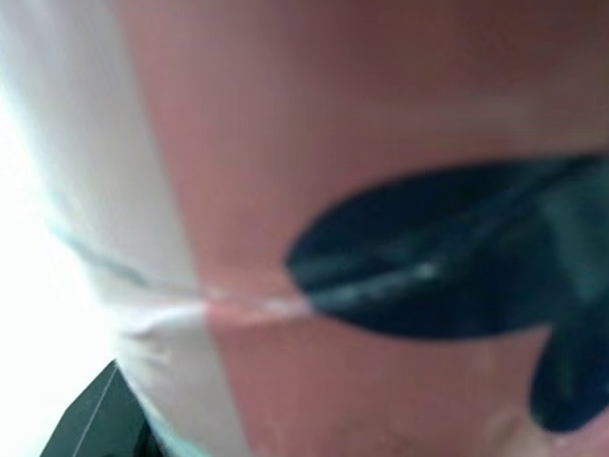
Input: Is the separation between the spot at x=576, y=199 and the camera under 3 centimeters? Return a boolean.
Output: false
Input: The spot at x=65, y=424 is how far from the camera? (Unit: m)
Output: roughly 0.066 meters
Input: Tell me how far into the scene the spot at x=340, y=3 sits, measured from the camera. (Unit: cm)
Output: roughly 4.2 centimeters
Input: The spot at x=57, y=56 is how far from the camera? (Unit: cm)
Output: roughly 5.0 centimeters
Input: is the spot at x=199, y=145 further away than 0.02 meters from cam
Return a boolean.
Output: true
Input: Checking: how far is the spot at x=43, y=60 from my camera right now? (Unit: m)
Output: roughly 0.051 meters
